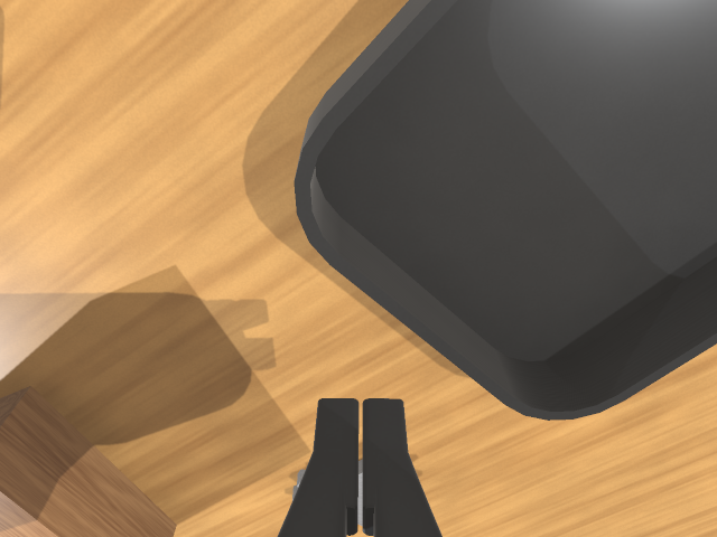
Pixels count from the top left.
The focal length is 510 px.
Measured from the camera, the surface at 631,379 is 177mm away.
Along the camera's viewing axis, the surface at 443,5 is 114mm out.
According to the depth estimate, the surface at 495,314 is 191mm from the camera.
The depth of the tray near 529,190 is 166mm.
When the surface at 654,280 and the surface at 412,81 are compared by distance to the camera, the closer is the surface at 412,81.
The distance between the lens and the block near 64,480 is 204mm.
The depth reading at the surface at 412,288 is 175mm.
